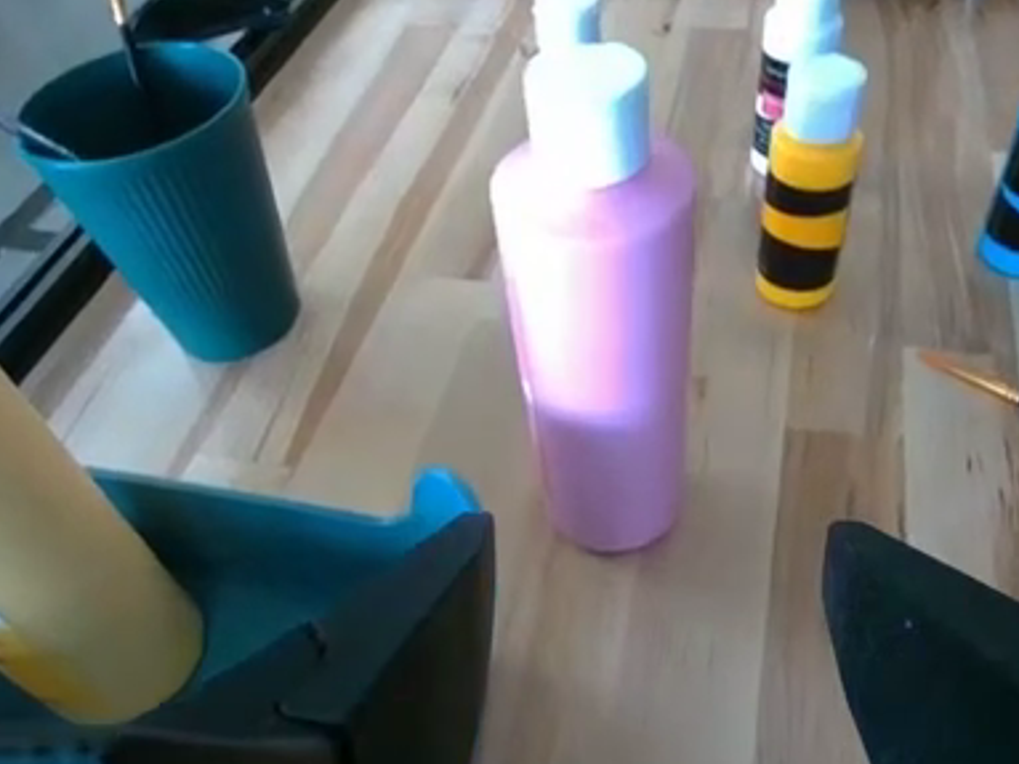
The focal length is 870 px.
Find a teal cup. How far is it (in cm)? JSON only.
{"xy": [163, 187], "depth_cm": 29.1}
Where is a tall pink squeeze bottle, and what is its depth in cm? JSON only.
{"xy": [594, 187], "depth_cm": 19.2}
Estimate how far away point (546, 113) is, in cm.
18.2
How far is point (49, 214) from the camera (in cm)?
194.9
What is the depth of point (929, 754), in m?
0.081
